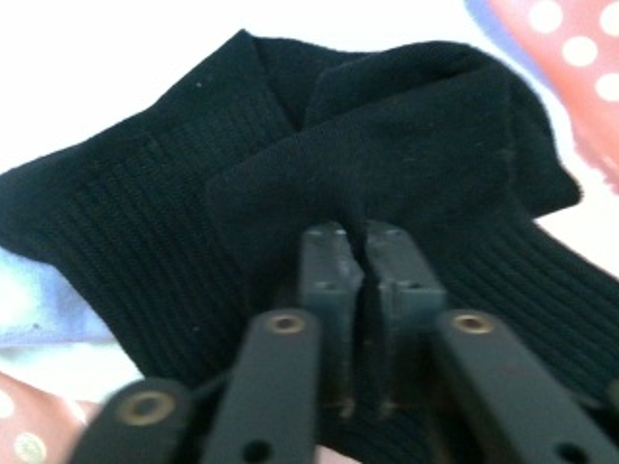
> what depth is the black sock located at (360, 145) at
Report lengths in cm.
10.7 cm
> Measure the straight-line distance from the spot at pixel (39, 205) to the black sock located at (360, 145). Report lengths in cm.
8.6 cm
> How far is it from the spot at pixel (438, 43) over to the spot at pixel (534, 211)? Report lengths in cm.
5.5 cm
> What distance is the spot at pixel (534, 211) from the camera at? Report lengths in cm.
12.1 cm
